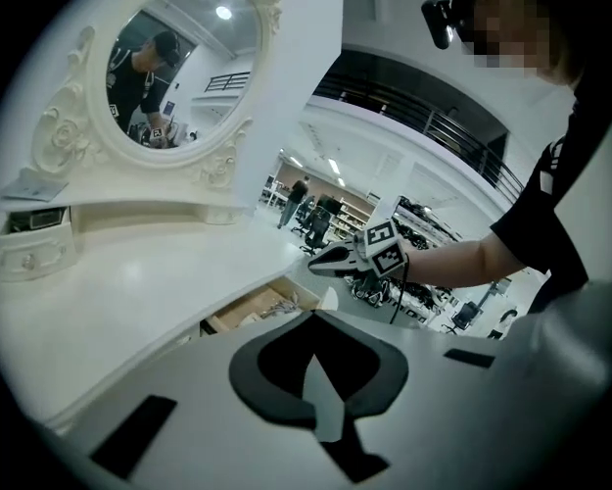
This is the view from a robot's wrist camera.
### Depth estimate for the spot at column 399, row 121, please.
roughly 2.0 meters

### Depth estimate for the spot at column 197, row 150, please.
roughly 0.4 meters

### Depth estimate for the spot at column 342, row 167, please.
roughly 4.1 meters

### Depth estimate for the spot at column 333, row 113, please.
roughly 2.2 meters

### Depth estimate for the spot at column 265, row 261, please.
roughly 0.5 meters

### Depth estimate for the spot at column 319, row 211, please.
roughly 3.2 meters

### Quick check: how far is the spot at column 399, row 121 from the spot at column 342, row 167?
roughly 2.2 meters

### If you measured straight from the spot at column 319, row 211 to the spot at column 197, row 150 with a ruler, what would you get?
roughly 2.9 meters

